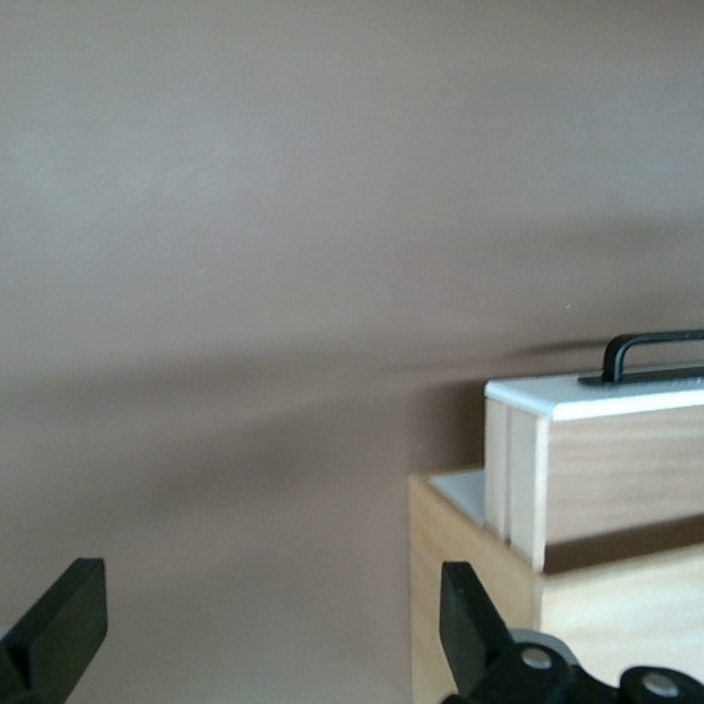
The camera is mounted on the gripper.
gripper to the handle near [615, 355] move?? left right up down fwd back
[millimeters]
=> Right 223 mm, up 44 mm, forward 236 mm.
